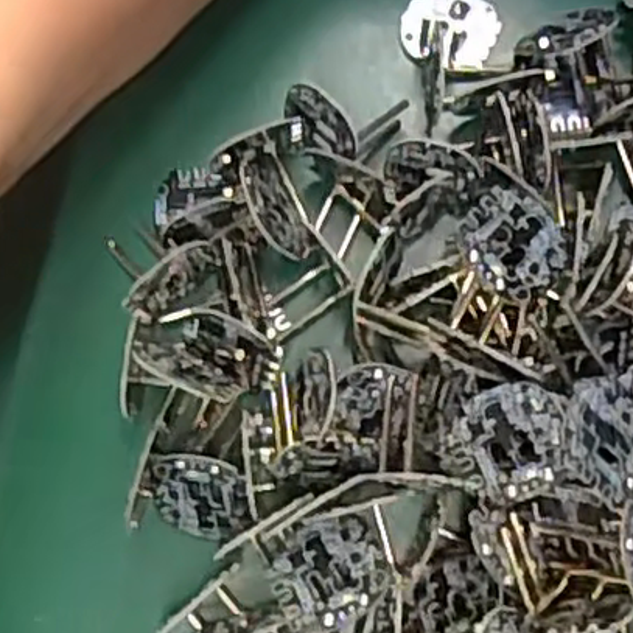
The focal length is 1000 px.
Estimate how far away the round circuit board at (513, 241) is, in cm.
21.1
